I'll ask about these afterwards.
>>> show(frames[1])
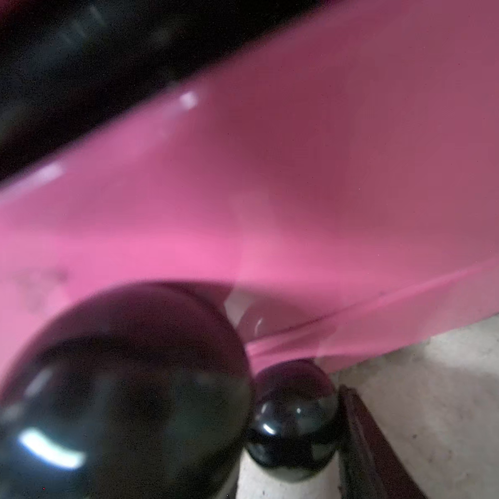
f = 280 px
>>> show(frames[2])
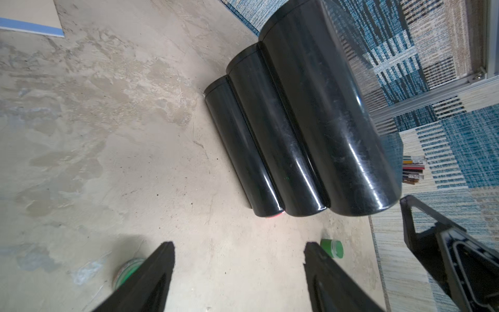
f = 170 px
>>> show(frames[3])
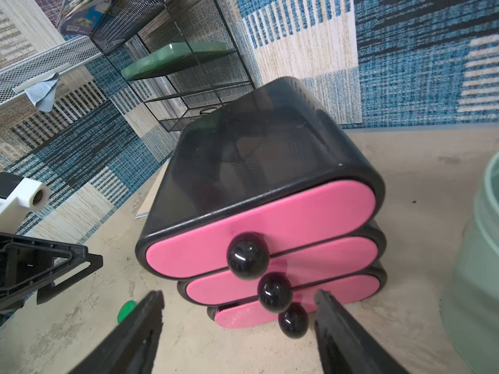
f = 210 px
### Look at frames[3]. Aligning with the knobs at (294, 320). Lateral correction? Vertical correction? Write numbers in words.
right: five centimetres, down: ten centimetres

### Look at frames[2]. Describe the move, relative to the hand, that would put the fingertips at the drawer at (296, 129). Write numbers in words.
right: six centimetres, up: two centimetres, forward: twelve centimetres

